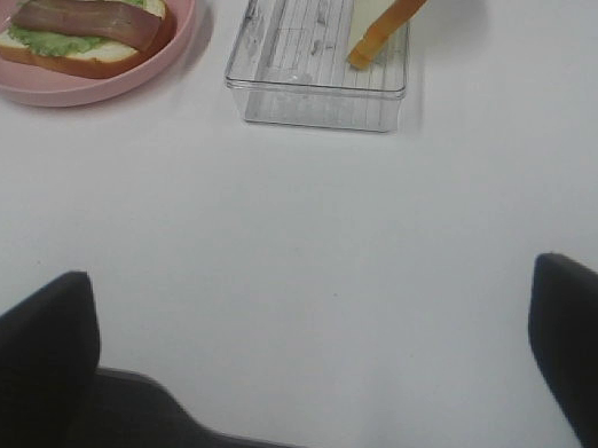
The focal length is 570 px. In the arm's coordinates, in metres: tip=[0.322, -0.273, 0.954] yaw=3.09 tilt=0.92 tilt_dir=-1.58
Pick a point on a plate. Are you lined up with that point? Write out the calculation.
Plate: pixel (31, 85)
Where the gripper would land if lowered vertically: (317, 429)
Error right in the image ~ -0.233 m
Error up in the image ~ 0.262 m
Image right, in the arm's axes = (cos(yaw), sin(yaw)) = (cos(3.09), sin(3.09)) = (-0.999, 0.052)
Image up, in the arm's axes = (-sin(yaw), cos(yaw)) = (-0.052, -0.999)
Move = error right * image right + error up * image up = -0.233 * (-0.999, 0.052) + 0.262 * (-0.052, -0.999) = (0.219, -0.274) m
Goal = tip + move = (0.322, -0.273) + (0.219, -0.274) = (0.541, -0.547) m
Distance to move = sqrt(0.219**2 + (-0.274)**2) = 0.351 m
Lined up (within 0.02 m)? 0.351 >= 0.02, so no
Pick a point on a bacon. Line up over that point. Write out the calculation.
Bacon: pixel (123, 22)
Where the gripper would land if lowered vertically: (317, 429)
Error right in the image ~ -0.155 m
Error up in the image ~ 0.302 m
Image right, in the arm's axes = (cos(yaw), sin(yaw)) = (cos(3.09), sin(3.09)) = (-0.999, 0.052)
Image up, in the arm's axes = (-sin(yaw), cos(yaw)) = (-0.052, -0.999)
Move = error right * image right + error up * image up = -0.155 * (-0.999, 0.052) + 0.302 * (-0.052, -0.999) = (0.139, -0.310) m
Goal = tip + move = (0.322, -0.273) + (0.139, -0.310) = (0.461, -0.583) m
Distance to move = sqrt(0.139**2 + (-0.310)**2) = 0.340 m
Lined up to begin with (within 0.02 m)? 0.340 >= 0.02, so no
